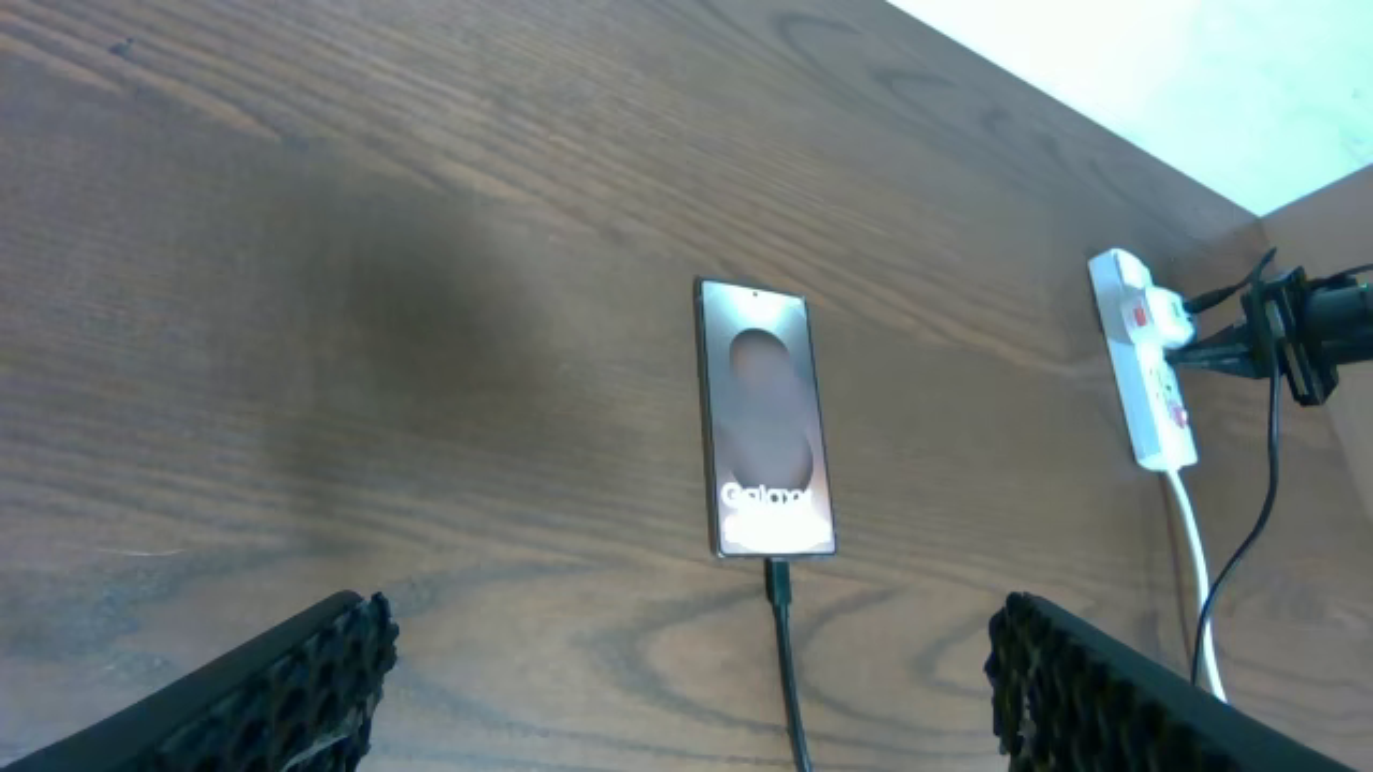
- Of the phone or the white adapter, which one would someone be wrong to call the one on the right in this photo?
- The phone.
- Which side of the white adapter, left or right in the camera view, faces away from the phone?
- Right.
